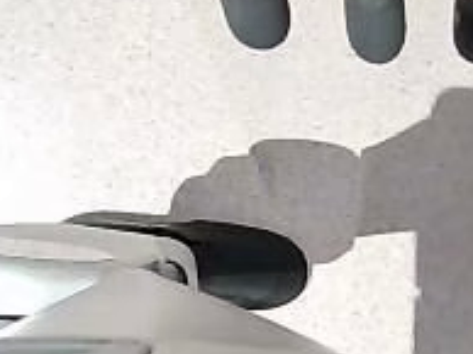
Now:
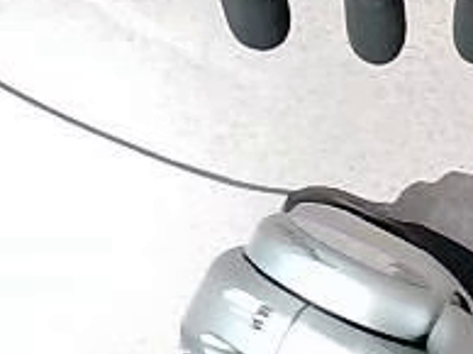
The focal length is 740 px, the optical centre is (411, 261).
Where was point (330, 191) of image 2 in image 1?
[93, 215]
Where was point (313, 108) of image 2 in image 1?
[48, 136]
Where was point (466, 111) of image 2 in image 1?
[212, 95]
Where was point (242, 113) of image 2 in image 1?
out of view
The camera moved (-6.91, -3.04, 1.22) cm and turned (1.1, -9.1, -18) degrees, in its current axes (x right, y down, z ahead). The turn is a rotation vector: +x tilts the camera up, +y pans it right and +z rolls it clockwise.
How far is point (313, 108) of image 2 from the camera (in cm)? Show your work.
Same point in image 1: (48, 136)
Lens distortion: too large to triangulate
Depth by eye ~ 64.7 cm
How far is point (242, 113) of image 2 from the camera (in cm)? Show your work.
Same point in image 1: out of view, so can't triangulate
Depth by eye ~ 63.7 cm
